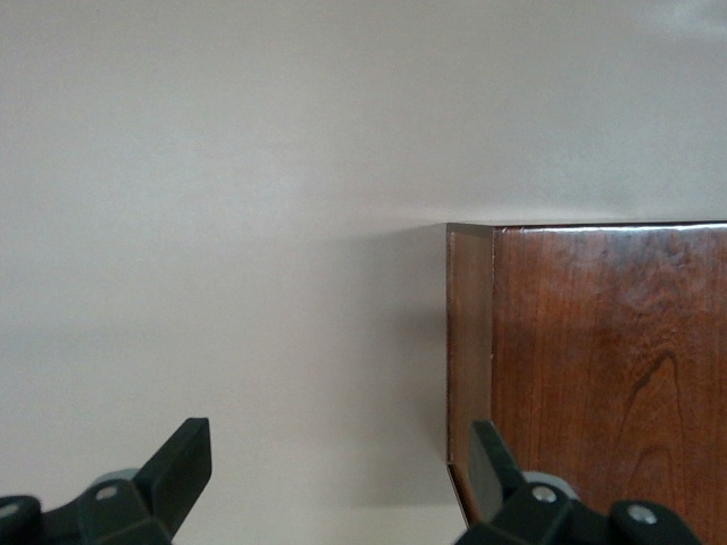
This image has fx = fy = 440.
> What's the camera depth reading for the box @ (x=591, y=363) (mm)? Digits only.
393
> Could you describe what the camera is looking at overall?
The view shows a plain, pale wall with a glossy reddish-brown wooden piece standing on the right. Two black gripper fingers reach in from the bottom edge, and a soft shadow falls on the wall beside the wood.
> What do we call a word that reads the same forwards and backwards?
It is called a palindrome.
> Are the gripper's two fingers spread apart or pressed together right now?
The two fingers are spread apart.
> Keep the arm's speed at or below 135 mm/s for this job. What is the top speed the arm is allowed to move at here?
135 mm/s
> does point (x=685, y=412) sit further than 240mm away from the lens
Yes.
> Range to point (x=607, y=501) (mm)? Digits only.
412
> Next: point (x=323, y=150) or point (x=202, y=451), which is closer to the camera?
point (x=202, y=451)
